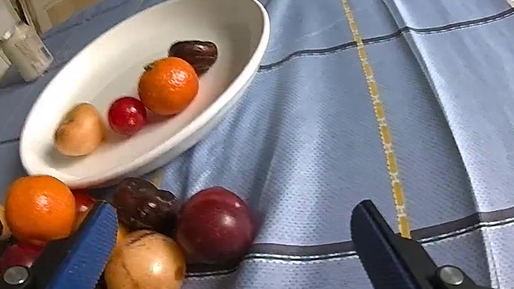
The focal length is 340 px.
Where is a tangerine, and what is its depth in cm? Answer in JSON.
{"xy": [168, 84], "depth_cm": 24.4}
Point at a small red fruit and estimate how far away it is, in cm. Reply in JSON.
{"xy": [128, 117], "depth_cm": 25.1}
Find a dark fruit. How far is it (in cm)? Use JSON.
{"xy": [202, 54], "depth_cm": 27.0}
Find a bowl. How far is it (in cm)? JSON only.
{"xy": [106, 72], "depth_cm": 37.1}
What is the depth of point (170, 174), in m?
0.23
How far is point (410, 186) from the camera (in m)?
0.16
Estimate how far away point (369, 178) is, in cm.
17.4
